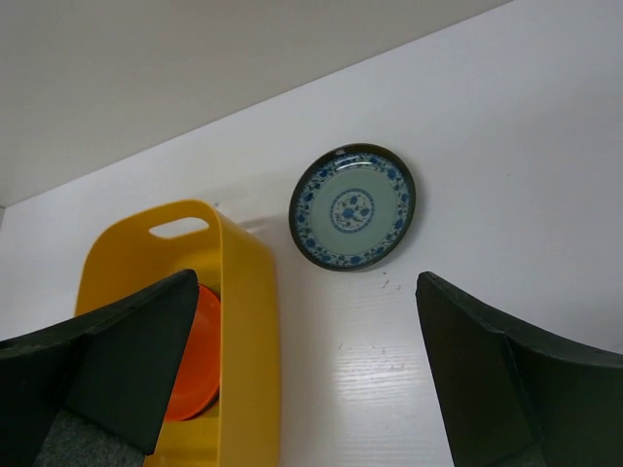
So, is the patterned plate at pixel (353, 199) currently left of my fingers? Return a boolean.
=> False
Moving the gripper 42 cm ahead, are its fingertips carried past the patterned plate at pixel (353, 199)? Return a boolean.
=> True
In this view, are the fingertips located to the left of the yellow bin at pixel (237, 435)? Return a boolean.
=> False
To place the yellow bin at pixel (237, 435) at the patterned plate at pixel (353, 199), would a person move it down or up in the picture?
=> Up.
